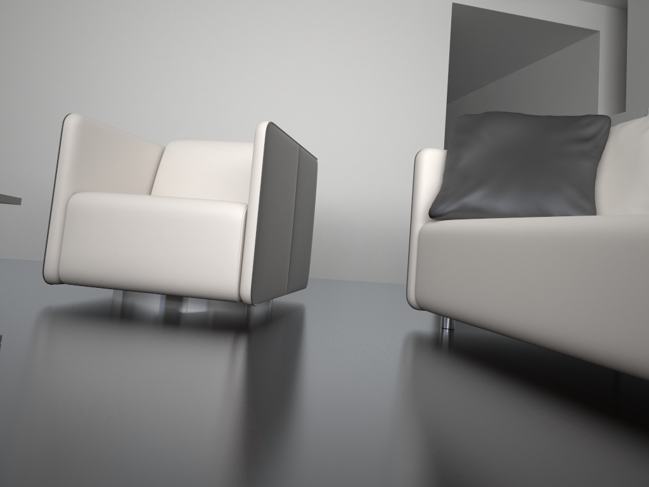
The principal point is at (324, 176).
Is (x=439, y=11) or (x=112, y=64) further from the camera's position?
(x=439, y=11)

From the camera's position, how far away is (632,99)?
4392 millimetres

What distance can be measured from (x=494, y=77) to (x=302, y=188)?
4.60 meters

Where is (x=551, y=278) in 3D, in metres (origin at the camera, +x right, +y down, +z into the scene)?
(0.54, 0.24, 1.33)

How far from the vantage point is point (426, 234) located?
1974 millimetres

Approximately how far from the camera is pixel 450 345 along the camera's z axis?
1644 mm

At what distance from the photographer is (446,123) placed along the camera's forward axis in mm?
7611

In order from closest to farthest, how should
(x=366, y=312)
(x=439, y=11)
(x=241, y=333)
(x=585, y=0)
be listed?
(x=241, y=333)
(x=366, y=312)
(x=439, y=11)
(x=585, y=0)

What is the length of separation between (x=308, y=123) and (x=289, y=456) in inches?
138

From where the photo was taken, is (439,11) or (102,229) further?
(439,11)

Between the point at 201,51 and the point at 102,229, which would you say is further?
the point at 201,51

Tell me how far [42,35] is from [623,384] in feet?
12.5

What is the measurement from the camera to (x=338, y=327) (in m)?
1.81

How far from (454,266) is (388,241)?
8.00 feet

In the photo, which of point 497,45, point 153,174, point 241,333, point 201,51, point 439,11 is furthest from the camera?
point 497,45

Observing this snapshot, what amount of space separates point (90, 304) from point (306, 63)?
270 centimetres

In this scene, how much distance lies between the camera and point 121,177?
2268mm

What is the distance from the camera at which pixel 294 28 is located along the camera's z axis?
416 centimetres

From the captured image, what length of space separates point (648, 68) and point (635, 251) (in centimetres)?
380

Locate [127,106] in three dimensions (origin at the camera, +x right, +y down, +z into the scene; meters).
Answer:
(-1.35, -0.48, 3.82)

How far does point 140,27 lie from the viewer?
389cm

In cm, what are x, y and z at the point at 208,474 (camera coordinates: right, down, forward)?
(-13, 34, 64)

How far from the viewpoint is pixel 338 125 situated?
4.18m
